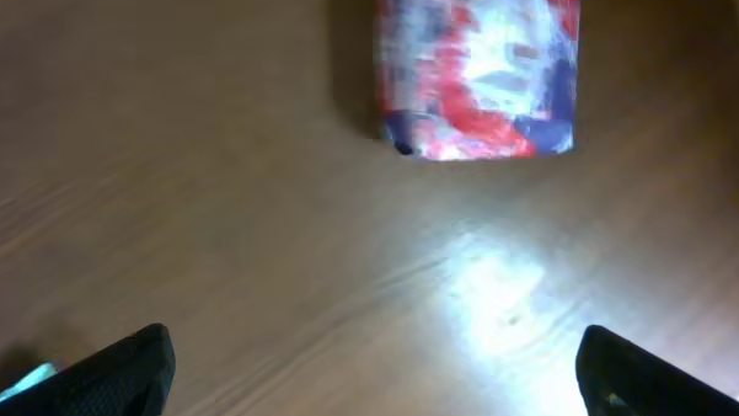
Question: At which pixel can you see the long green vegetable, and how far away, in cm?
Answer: not in view

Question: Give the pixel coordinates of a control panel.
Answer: not found

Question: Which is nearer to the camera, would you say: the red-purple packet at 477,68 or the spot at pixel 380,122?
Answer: the red-purple packet at 477,68

